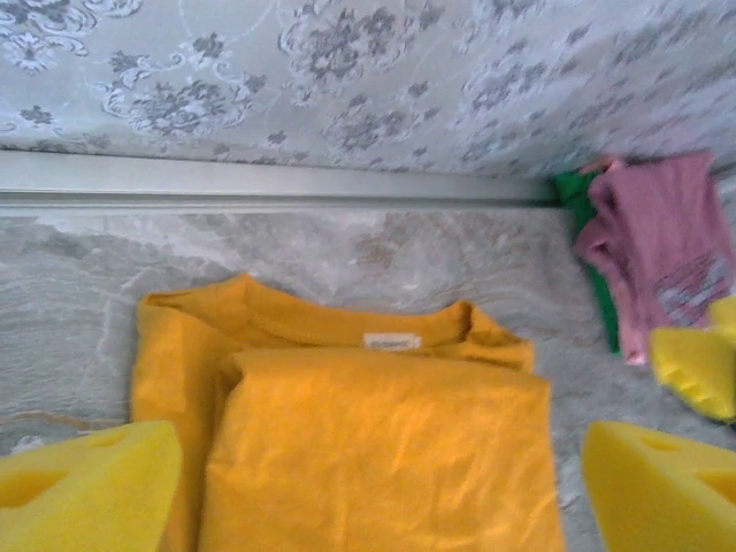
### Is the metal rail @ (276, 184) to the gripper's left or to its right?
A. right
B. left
B.

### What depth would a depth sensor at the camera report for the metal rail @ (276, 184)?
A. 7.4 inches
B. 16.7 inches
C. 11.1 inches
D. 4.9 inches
C.

